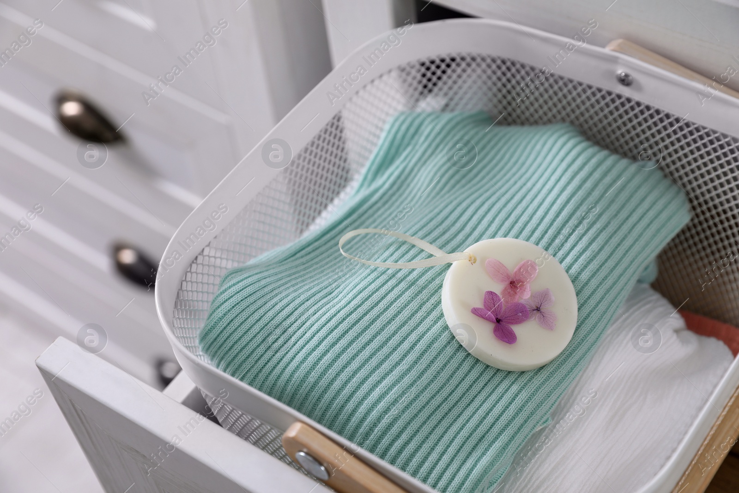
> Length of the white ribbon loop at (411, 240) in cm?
Around 6.9cm
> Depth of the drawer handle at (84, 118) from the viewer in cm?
Around 92.3cm
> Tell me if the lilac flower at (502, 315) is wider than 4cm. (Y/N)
N
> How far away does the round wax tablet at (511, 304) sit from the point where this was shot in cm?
Around 48.8cm
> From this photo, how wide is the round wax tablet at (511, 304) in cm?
Around 6.7cm
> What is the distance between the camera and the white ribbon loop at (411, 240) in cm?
Around 51.5cm
